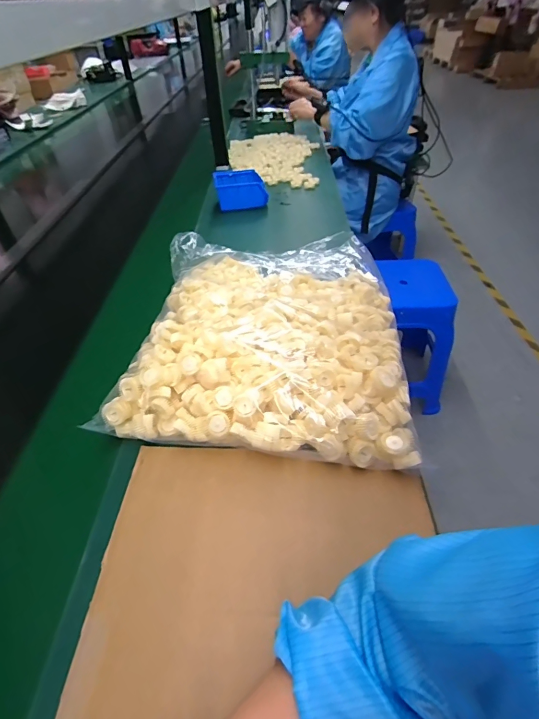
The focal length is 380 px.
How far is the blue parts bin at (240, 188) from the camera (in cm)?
105.3
